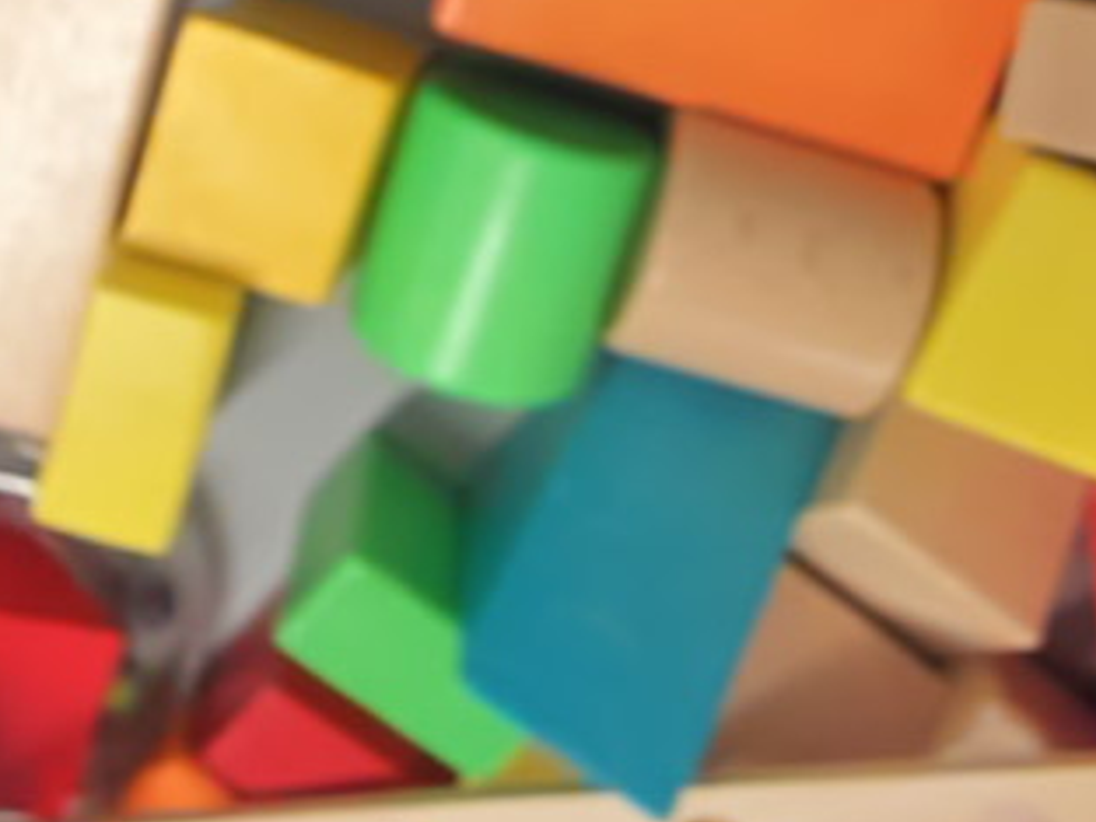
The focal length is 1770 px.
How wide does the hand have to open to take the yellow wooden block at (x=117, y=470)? Approximately 0.022 metres
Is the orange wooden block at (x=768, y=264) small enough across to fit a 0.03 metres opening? No
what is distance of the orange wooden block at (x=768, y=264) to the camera Approximately 0.278 metres
